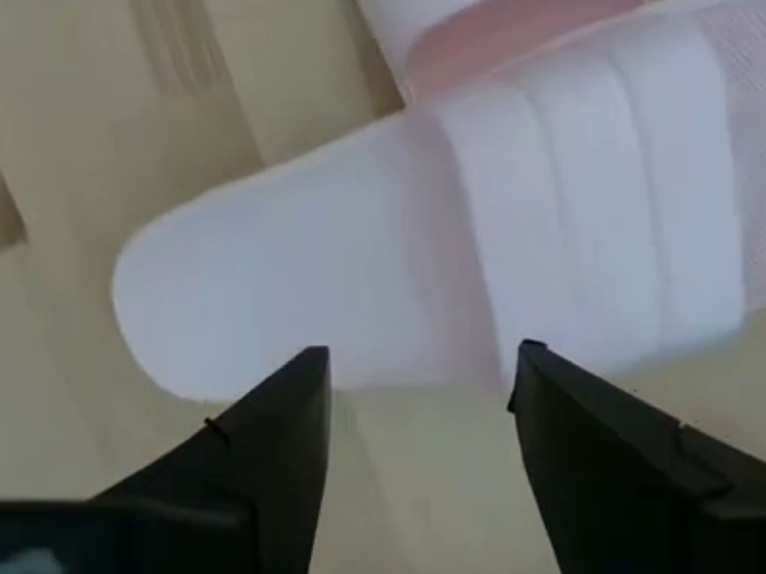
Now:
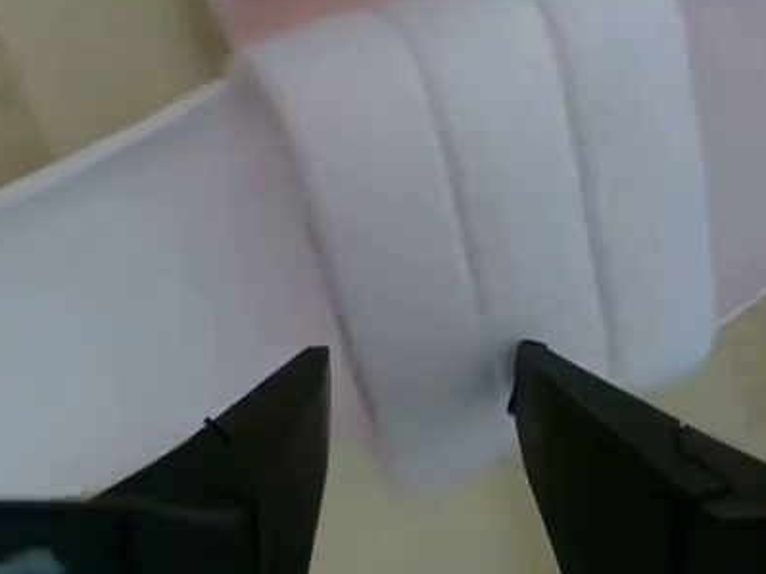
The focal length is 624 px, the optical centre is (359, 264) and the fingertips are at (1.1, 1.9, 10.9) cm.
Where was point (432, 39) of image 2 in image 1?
[549, 100]
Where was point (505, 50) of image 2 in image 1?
[596, 106]
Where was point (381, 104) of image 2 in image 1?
[514, 143]
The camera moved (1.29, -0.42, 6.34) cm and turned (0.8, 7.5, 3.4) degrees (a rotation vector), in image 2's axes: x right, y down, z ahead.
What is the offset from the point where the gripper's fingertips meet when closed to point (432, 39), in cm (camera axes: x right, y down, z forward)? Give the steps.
In image 1: (549, 100)
Lens distortion: small
Corrected for the turn = (549, 100) rotated by (-0.8, -7.5, -3.4) degrees = (453, 106)
Disparity in y = 106 - 39 = 67 px
Pixels from centre = 106 - 264 = -158 px
Depth = (focal length * move down - pixels from centre * move ahead) / disparity = (624 * (-0.42) - (-158) * 6.34) / 67 = (-262.08 - (-1001.72)) / 67 = 739.64 / 67 = 11.0 cm
Right of the camera = (x - centre x) * depth / focal length = (432 - 359) * 11.0 / 624 = 1.3 cm
Down from the camera = (y - centre y) * depth / focal length = (39 - 264) * 11.0 / 624 = -4.0 cm
From the fingertips = (right, down, depth) - fingertips = (1.3, -4.0, 11.0) - (1.1, 1.9, 10.9) = (0.2, -5.9, 0.1) cm
Would closing now pinch that exact spot? no
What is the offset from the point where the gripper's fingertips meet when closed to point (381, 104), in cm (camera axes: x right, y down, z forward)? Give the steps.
In image 1: (514, 143)
Lens distortion: small
Corrected for the turn = (514, 143) rotated by (-0.8, -7.5, -3.4) degrees = (422, 148)
Disparity in y = 148 - 104 = 44 px
Pixels from centre = 148 - 264 = -116 px
Depth = (focal length * move down - pixels from centre * move ahead) / disparity = (624 * (-0.42) - (-116) * 6.34) / 44 = (-262.08 - (-735.44)) / 44 = 473.36 / 44 = 10.8 cm
Right of the camera = (x - centre x) * depth / focal length = (381 - 359) * 10.8 / 624 = 0.4 cm
Down from the camera = (y - centre y) * depth / focal length = (104 - 264) * 10.8 / 624 = -2.8 cm
From the fingertips = (right, down, depth) - fingertips = (0.4, -2.8, 10.8) - (1.1, 1.9, 10.9) = (-0.7, -4.7, -0.1) cm
Would closing now pinch that exact spot? no
